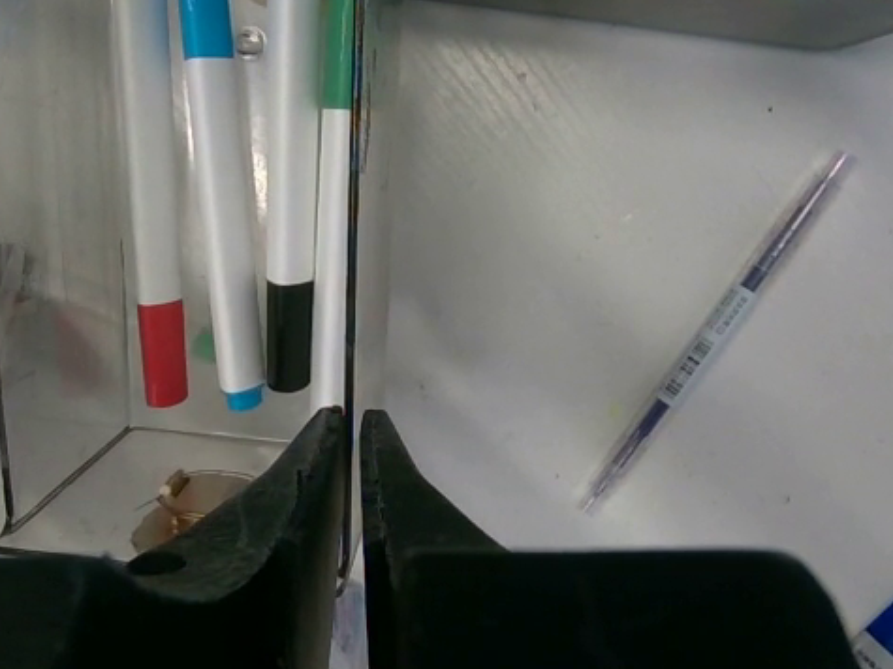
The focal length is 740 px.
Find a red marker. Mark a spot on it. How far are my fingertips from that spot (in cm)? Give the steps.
Where the fingertips would meet: pixel (350, 422), depth ≈ 14.9 cm
Red marker: pixel (147, 166), depth ≈ 18.9 cm
Forward = object depth - fingertip depth = 18.9 - 14.9 = 4.0 cm
Right of the fingertips ≈ -5.3 cm
Down from the fingertips ≈ -6.1 cm
Straight-line distance = √(forward² + right² + down²) = √(4.0² + (-5.3)² + (-6.1)²) = 9.0 cm
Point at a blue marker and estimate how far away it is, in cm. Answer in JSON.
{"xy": [213, 166], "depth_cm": 18.6}
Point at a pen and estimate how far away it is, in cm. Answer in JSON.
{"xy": [720, 335], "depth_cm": 26.5}
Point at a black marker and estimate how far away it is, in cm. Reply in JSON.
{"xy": [288, 147], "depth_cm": 18.1}
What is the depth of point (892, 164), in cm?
24.8
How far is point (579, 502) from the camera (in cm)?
28.8
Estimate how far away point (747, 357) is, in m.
0.27
